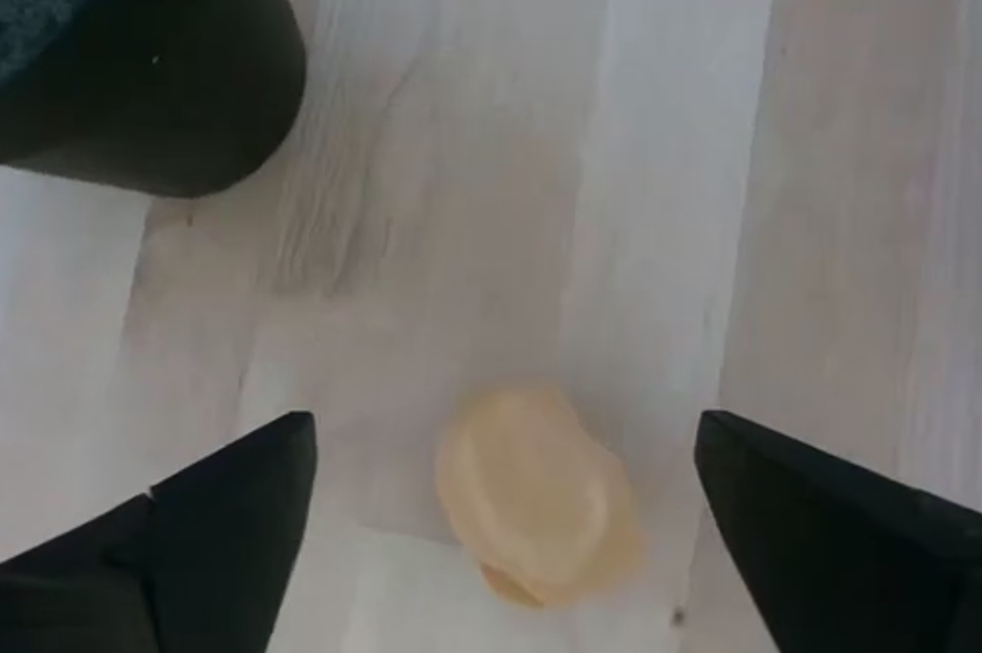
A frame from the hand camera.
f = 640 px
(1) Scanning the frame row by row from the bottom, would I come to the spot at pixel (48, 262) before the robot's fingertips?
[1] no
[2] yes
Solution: [1]
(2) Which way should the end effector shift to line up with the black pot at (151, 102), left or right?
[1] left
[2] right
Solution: [1]
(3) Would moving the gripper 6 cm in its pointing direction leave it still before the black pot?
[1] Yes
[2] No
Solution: [2]
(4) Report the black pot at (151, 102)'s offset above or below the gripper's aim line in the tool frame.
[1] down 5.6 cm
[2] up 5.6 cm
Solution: [2]
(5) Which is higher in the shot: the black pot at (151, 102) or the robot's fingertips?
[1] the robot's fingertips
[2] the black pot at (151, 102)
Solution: [2]
